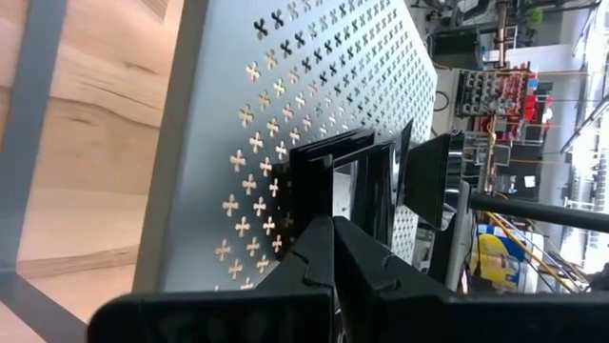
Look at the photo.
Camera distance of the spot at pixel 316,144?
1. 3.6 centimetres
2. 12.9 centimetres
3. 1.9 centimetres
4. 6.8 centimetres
2. 12.9 centimetres

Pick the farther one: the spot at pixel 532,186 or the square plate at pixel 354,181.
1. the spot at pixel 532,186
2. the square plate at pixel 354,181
1. the spot at pixel 532,186

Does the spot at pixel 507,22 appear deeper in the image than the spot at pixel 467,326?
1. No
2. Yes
2. Yes

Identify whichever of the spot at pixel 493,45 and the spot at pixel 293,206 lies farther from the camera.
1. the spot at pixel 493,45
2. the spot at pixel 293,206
1. the spot at pixel 493,45

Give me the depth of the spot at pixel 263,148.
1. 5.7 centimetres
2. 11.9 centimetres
2. 11.9 centimetres

